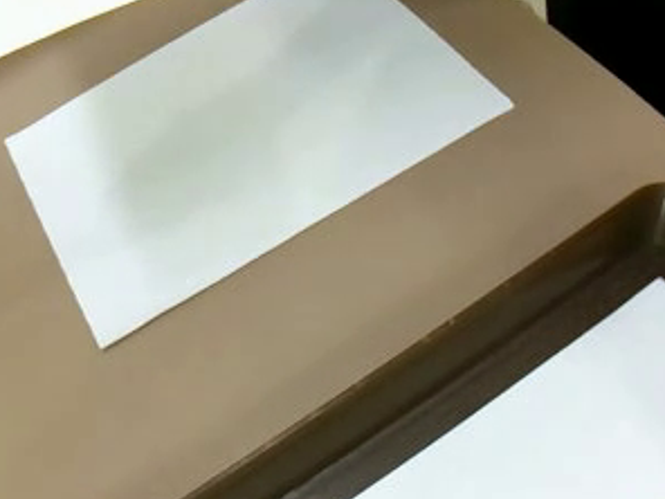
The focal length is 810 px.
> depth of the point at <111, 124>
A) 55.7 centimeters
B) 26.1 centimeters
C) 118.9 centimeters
A) 55.7 centimeters
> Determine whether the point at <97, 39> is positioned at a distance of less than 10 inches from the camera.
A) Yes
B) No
B) No
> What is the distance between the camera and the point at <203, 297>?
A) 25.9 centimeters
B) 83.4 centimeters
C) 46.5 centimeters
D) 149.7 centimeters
C) 46.5 centimeters
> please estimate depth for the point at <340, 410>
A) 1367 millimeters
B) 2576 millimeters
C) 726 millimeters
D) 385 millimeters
D) 385 millimeters
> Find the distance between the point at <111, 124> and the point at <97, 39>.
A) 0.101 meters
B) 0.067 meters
A) 0.101 meters
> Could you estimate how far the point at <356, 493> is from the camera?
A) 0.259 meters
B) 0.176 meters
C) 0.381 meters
C) 0.381 meters
